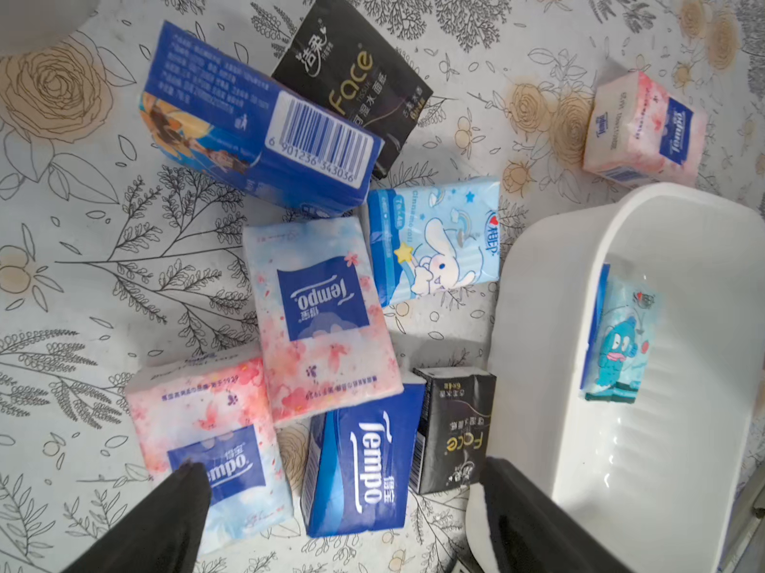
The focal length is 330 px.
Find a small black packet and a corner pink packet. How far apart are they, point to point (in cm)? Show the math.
Small black packet: pixel (456, 430), depth ≈ 17.6 cm
Corner pink packet: pixel (210, 435), depth ≈ 12.8 cm
Gap in the image plane ≈ 11.6 cm
Depth gap = 17.6 − 12.8 = 4.8 cm
Total distance = √(gap in the image plane² + depth gap²) = √(11.6² + 4.8²) = 12.6 cm
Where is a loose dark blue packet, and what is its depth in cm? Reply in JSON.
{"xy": [362, 460], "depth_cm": 15.3}
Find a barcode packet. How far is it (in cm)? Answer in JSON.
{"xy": [261, 130], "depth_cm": 10.3}
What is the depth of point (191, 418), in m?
0.126
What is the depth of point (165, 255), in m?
0.143
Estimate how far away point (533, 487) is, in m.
0.080
